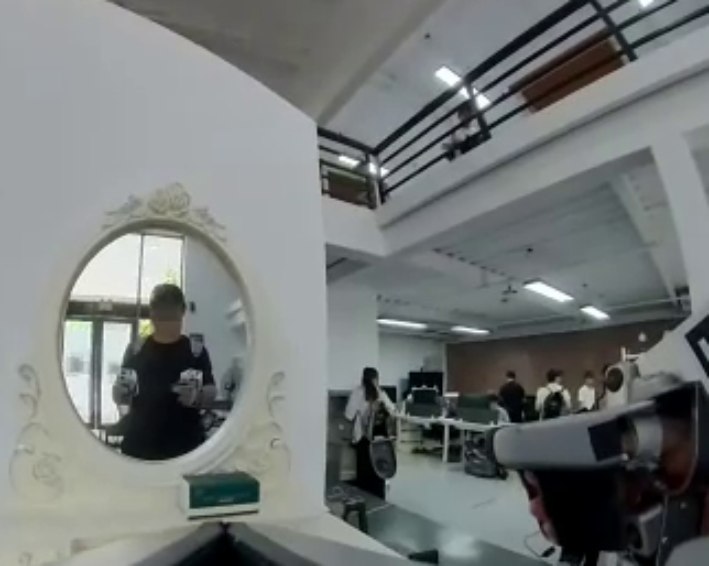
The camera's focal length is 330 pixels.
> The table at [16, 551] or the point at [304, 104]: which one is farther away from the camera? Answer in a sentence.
Of the table at [16, 551] and the point at [304, 104], the one sitting further away is the point at [304, 104].
